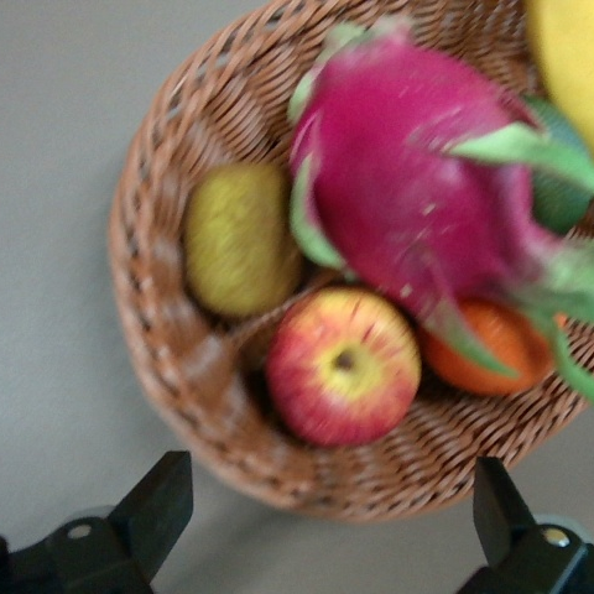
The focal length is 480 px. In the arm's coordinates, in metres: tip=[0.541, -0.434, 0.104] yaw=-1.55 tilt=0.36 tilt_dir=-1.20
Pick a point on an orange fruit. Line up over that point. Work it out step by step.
Orange fruit: pixel (506, 333)
Where the gripper would land: (299, 442)
Offset right in the image ~ 0.090 m
Offset up in the image ~ 0.049 m
Image right, in the arm's axes = (cos(yaw), sin(yaw)) = (cos(-1.55), sin(-1.55)) = (0.021, -1.000)
Image up, in the arm's axes = (-sin(yaw), cos(yaw)) = (1.000, 0.021)
Move = offset right * image right + offset up * image up = 0.090 * (0.021, -1.000) + 0.049 * (1.000, 0.021) = (0.051, -0.089) m
Target = tip + move = (0.541, -0.434) + (0.051, -0.089) = (0.592, -0.523) m
Length of the move = sqrt(0.051**2 + (-0.089)**2) = 0.103 m
Lined up before moving (within 0.02 m)? 0.103 >= 0.02, so no
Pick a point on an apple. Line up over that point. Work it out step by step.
Apple: pixel (342, 370)
Where the gripper would land: (299, 442)
Offset right in the image ~ 0.015 m
Offset up in the image ~ 0.035 m
Image right, in the arm's axes = (cos(yaw), sin(yaw)) = (cos(-1.55), sin(-1.55)) = (0.021, -1.000)
Image up, in the arm's axes = (-sin(yaw), cos(yaw)) = (1.000, 0.021)
Move = offset right * image right + offset up * image up = 0.015 * (0.021, -1.000) + 0.035 * (1.000, 0.021) = (0.035, -0.014) m
Target = tip + move = (0.541, -0.434) + (0.035, -0.014) = (0.576, -0.448) m
Length of the move = sqrt(0.035**2 + (-0.014)**2) = 0.038 m
Lined up before moving (within 0.02 m)? 0.038 >= 0.02, so no
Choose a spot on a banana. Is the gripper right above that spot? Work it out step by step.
Banana: pixel (571, 43)
Where the gripper would land: (299, 442)
Offset right in the image ~ 0.132 m
Offset up in the image ~ 0.192 m
Image right, in the arm's axes = (cos(yaw), sin(yaw)) = (cos(-1.55), sin(-1.55)) = (0.021, -1.000)
Image up, in the arm's axes = (-sin(yaw), cos(yaw)) = (1.000, 0.021)
Move = offset right * image right + offset up * image up = 0.132 * (0.021, -1.000) + 0.192 * (1.000, 0.021) = (0.195, -0.128) m
Target = tip + move = (0.541, -0.434) + (0.195, -0.128) = (0.736, -0.562) m
Length of the move = sqrt(0.195**2 + (-0.128)**2) = 0.233 m
Lined up (within 0.02 m)? 0.233 >= 0.02, so no
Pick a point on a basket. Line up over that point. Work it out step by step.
Basket: pixel (218, 111)
Where the gripper would land: (299, 442)
Offset right in the image ~ -0.036 m
Offset up in the image ~ 0.148 m
Image right, in the arm's axes = (cos(yaw), sin(yaw)) = (cos(-1.55), sin(-1.55)) = (0.021, -1.000)
Image up, in the arm's axes = (-sin(yaw), cos(yaw)) = (1.000, 0.021)
Move = offset right * image right + offset up * image up = -0.036 * (0.021, -1.000) + 0.148 * (1.000, 0.021) = (0.147, 0.039) m
Target = tip + move = (0.541, -0.434) + (0.147, 0.039) = (0.688, -0.395) m
Length of the move = sqrt(0.147**2 + 0.039**2) = 0.152 m
Lined up before moving (within 0.02 m)? 0.152 >= 0.02, so no
